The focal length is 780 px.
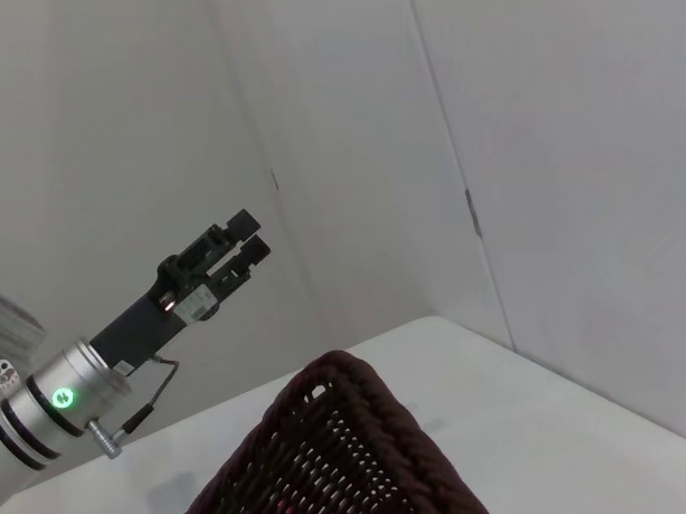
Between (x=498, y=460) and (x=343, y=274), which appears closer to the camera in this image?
(x=498, y=460)

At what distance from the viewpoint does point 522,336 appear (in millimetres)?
717

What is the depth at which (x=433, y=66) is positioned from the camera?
0.679 m

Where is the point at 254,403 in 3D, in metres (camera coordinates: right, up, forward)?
(-0.098, -0.160, 0.862)

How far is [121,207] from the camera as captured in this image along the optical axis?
126.5cm

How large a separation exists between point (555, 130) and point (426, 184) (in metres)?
0.256

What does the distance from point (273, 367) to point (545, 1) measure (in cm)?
98.4

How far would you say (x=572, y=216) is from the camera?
22.07 inches

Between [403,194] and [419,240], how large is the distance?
5.6cm

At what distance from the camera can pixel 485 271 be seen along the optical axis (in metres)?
0.739

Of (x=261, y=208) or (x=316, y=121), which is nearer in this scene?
(x=316, y=121)

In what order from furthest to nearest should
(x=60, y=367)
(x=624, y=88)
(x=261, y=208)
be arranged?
(x=261, y=208) → (x=60, y=367) → (x=624, y=88)

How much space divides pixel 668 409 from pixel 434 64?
0.331 m

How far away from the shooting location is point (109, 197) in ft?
4.123

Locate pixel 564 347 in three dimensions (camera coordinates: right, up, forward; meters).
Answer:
(0.179, -0.073, 0.646)

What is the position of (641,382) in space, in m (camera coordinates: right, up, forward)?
(0.207, -0.087, 0.557)

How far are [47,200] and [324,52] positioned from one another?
559 millimetres

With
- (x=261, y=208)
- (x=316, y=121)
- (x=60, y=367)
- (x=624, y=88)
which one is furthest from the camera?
(x=261, y=208)

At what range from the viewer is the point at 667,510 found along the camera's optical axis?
0.476 m

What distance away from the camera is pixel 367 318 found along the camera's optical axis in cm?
118.4

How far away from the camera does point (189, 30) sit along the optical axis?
49.09 inches

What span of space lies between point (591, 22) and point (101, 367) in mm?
412

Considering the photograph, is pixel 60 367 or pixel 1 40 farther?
pixel 1 40
